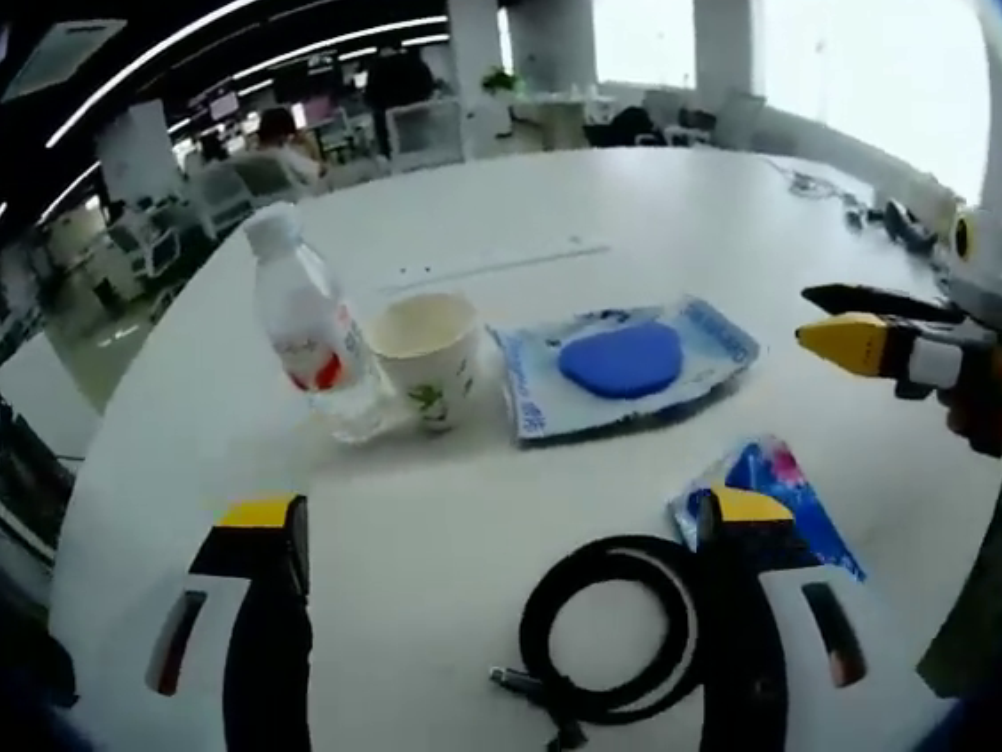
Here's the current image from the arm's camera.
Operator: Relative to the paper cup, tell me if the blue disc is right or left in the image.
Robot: right
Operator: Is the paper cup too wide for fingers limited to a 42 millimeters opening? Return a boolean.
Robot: True
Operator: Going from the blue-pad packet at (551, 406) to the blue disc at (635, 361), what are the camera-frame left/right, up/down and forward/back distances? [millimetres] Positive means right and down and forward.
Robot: +71, -30, +17
